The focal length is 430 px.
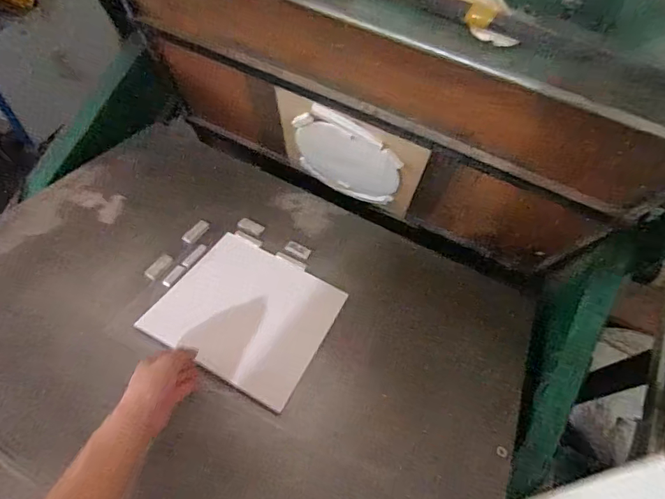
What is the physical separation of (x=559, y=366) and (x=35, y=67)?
193.3 cm

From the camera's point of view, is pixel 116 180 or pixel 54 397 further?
pixel 116 180

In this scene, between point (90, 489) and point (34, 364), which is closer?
point (90, 489)

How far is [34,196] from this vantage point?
808mm

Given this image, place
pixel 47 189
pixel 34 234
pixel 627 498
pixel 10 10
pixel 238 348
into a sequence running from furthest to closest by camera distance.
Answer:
pixel 10 10 > pixel 47 189 > pixel 34 234 > pixel 238 348 > pixel 627 498

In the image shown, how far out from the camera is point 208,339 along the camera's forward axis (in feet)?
2.134

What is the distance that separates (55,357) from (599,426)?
1534 mm

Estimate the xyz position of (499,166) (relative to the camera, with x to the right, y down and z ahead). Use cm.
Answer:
(27.7, -13.8, 74.4)

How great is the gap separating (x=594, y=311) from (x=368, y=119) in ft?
1.664

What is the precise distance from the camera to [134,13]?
798 millimetres

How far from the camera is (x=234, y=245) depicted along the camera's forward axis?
0.811 m

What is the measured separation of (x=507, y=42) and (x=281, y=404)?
0.577 m

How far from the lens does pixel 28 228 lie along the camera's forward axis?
73.3cm

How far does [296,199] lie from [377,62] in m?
0.348

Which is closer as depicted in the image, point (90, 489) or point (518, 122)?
point (90, 489)

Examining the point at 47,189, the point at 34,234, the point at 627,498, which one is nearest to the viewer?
the point at 627,498

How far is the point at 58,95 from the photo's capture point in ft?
5.411

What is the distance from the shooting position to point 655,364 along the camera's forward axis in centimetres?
87.6

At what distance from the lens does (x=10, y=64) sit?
1.490 m

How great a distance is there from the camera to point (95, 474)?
1.362 feet

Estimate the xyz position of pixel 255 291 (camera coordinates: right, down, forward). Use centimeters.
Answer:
(-13.8, 7.5, 75.1)

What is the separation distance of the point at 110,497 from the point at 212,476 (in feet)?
0.494

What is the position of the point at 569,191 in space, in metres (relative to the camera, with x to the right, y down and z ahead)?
(0.362, -0.089, 0.695)
